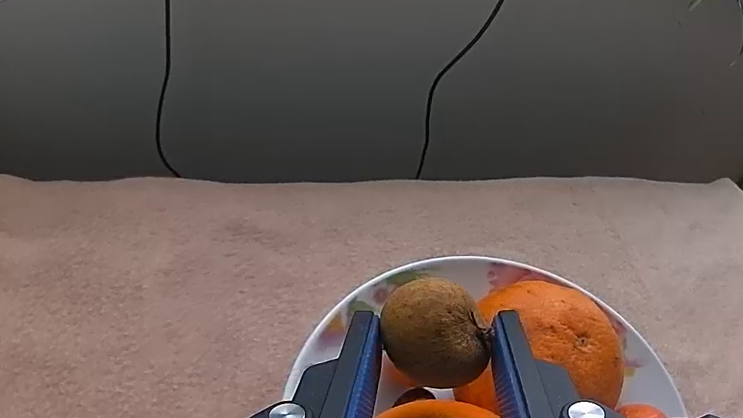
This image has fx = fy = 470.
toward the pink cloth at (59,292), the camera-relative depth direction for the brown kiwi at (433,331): farther
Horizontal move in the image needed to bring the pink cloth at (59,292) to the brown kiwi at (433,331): right.
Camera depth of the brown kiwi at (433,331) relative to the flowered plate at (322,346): closer.
